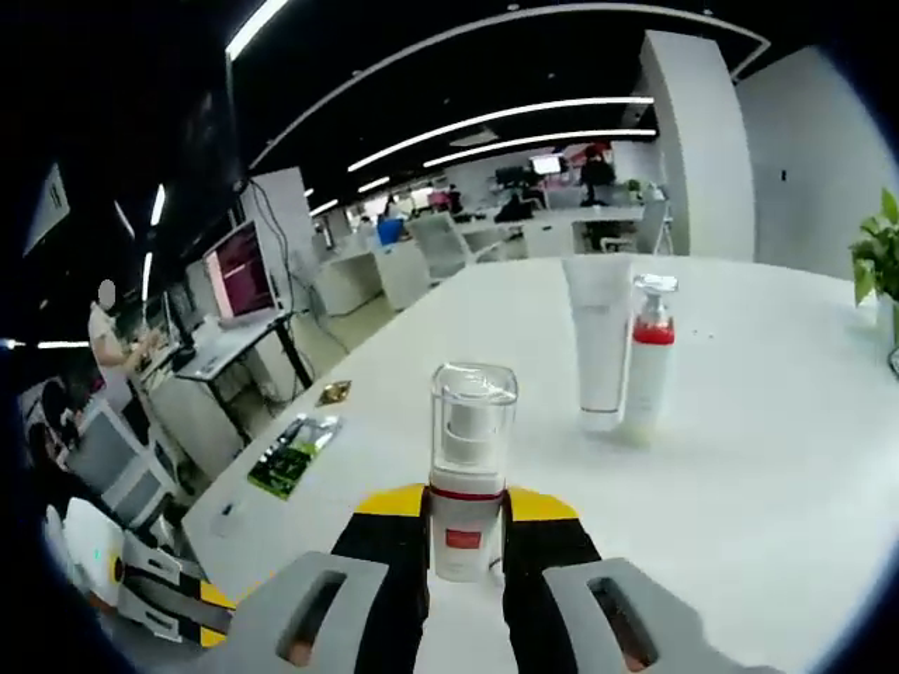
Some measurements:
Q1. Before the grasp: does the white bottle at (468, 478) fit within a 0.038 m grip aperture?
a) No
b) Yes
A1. b) Yes

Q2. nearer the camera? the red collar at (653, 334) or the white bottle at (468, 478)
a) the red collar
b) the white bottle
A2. b) the white bottle

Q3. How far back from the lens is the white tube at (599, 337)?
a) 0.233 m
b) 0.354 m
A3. a) 0.233 m

